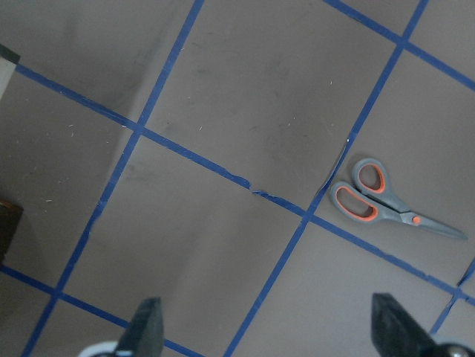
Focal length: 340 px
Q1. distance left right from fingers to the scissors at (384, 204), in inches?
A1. 6.8 to the right

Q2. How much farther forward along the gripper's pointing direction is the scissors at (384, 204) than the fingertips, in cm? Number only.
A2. 28.2

